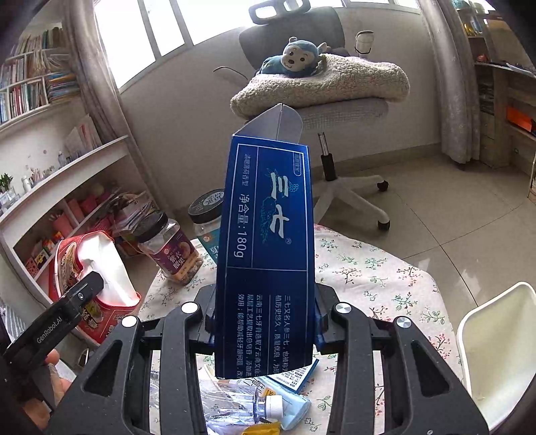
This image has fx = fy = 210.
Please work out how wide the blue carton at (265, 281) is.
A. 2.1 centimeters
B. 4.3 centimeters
B.
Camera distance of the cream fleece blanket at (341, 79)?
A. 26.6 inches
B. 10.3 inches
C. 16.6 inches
C.
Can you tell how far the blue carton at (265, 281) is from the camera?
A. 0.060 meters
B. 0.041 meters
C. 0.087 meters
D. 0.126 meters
C.
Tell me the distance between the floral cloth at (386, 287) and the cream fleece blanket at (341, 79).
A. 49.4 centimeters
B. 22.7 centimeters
A.
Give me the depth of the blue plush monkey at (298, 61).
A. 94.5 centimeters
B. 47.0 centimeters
B.
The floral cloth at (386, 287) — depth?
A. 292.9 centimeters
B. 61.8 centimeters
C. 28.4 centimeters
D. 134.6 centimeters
C.
